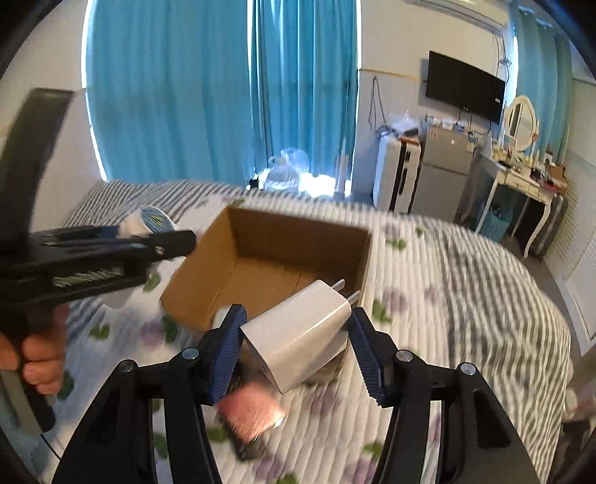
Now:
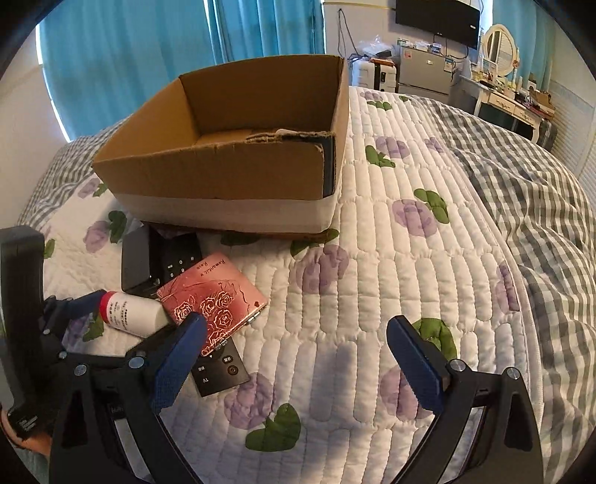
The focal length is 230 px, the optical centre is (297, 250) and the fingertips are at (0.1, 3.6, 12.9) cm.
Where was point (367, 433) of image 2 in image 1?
out of view
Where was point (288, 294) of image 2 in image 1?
[300, 413]
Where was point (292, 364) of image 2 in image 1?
[297, 453]
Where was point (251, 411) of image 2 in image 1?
[269, 472]
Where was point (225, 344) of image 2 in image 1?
[257, 438]
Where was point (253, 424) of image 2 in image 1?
[269, 480]
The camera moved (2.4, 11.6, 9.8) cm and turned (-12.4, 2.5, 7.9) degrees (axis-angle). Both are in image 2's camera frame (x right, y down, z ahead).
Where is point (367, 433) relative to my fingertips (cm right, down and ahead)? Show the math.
Same point in image 1: out of view, so can't triangulate
Depth ≈ 11.0 cm
Right of the camera ≈ 4.6 cm
Down from the camera ≈ 12.1 cm
From the fingertips = (right, down, depth) − fingertips = (4.6, 12.1, 11.0) − (0.1, 3.6, 12.9) = (4.5, 8.5, -1.9) cm
If I closed now, would that point be between the fingertips? no
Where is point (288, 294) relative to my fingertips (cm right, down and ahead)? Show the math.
Same point in image 1: (300, 413)
Lens distortion: too large to triangulate
Depth ≈ 18.3 cm
Right of the camera = (x − centre x) × depth / focal length = (288 − 297) × 18.3 / 230 = -0.7 cm
Down from the camera = (y − centre y) × depth / focal length = (294 − 250) × 18.3 / 230 = 3.5 cm
From the fingertips = (right, down, depth) − fingertips = (-0.7, 3.5, 18.3) − (0.1, 3.6, 12.9) = (-0.8, -0.1, 5.4) cm
If I closed now, would that point be between the fingertips? no
